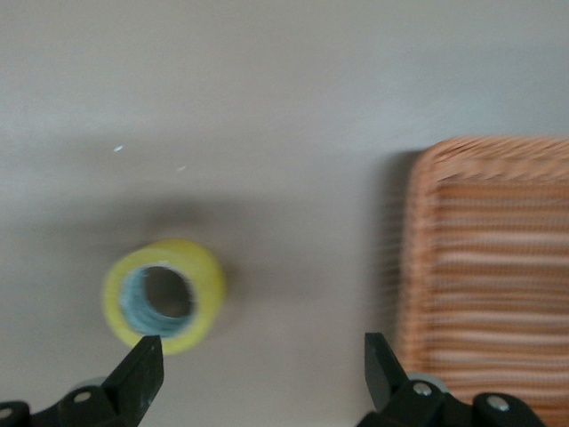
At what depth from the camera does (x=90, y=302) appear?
36.0 centimetres

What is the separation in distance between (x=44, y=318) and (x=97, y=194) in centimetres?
14.8

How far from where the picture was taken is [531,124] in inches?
12.75

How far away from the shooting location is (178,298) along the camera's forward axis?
351mm

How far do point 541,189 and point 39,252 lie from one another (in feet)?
1.661

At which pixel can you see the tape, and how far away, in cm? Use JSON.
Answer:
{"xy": [163, 297], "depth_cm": 35.2}

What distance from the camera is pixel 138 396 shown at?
0.406 feet

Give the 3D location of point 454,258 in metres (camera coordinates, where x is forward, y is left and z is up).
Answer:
(0.337, -0.166, -0.043)

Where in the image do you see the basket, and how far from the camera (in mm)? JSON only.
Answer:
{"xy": [490, 277], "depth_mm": 338}

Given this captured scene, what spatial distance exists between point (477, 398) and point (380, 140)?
267mm

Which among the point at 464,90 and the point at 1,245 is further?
the point at 1,245

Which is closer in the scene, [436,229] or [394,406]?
[394,406]

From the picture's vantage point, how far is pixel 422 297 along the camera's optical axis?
34.0cm

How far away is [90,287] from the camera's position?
35.8 centimetres

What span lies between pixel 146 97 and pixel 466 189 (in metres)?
0.322

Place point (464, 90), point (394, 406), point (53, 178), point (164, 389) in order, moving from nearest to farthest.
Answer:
point (394, 406) < point (464, 90) < point (53, 178) < point (164, 389)

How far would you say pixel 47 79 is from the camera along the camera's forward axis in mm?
334

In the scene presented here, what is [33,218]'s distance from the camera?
351 mm

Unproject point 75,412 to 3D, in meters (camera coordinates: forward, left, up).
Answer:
(0.096, 0.059, -0.055)
